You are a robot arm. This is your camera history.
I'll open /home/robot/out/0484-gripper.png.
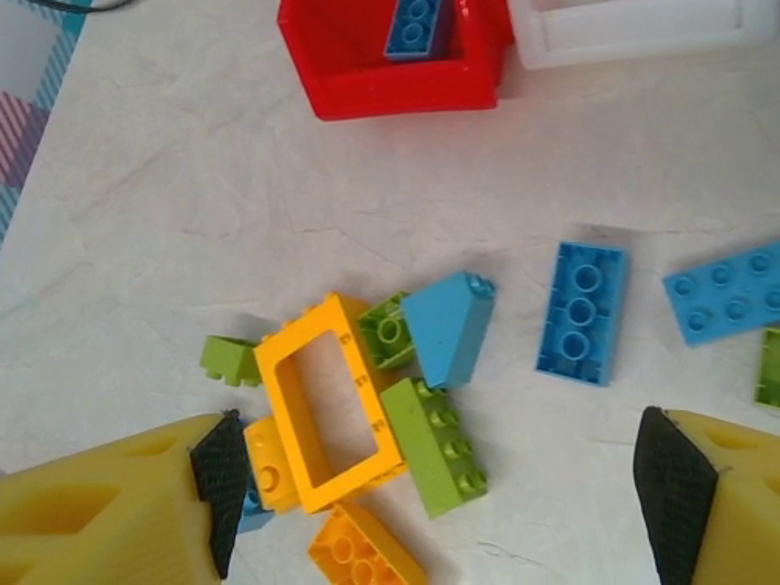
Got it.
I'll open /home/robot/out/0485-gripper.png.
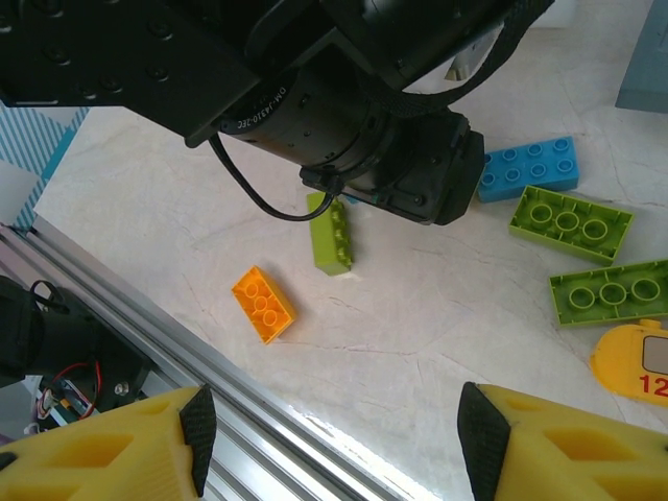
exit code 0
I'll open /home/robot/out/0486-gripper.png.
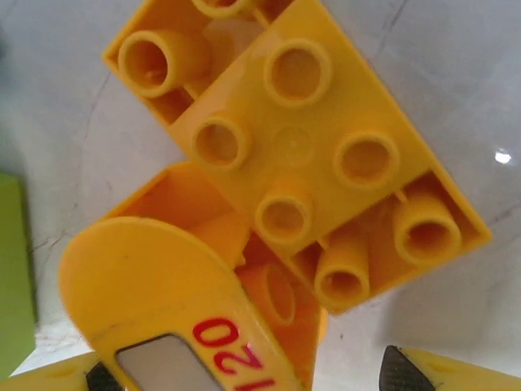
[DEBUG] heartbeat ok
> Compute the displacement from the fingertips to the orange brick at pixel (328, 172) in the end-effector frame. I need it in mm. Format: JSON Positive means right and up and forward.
{"right_mm": 12, "up_mm": 53, "forward_mm": -9}
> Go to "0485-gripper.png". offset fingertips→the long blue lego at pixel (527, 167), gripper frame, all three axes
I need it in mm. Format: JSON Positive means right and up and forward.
{"right_mm": 134, "up_mm": 1, "forward_mm": 211}
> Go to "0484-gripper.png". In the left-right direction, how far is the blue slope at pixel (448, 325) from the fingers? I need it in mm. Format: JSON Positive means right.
{"right_mm": 7}
